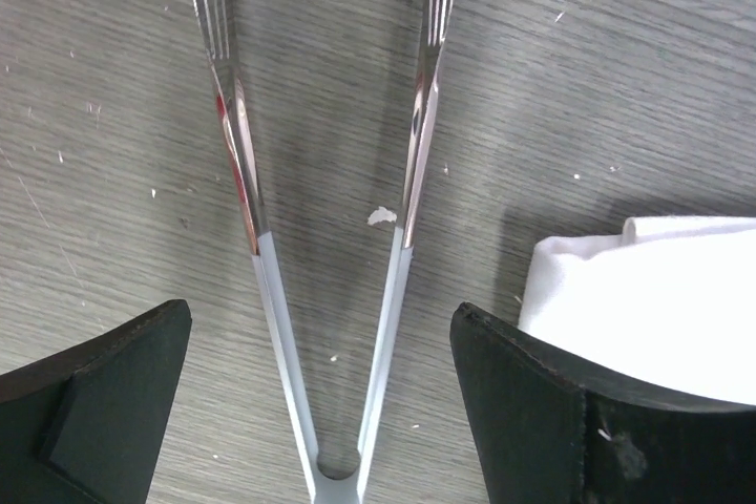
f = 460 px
**Do we move right or left to line up with the white napkin seen at column 650, row 299?
1) left
2) right**
2) right

**How far is the white napkin seen at column 650, row 299 from me, looking through this camera?
1) 3.3 inches
2) 5.7 inches
3) 9.8 inches**
2) 5.7 inches

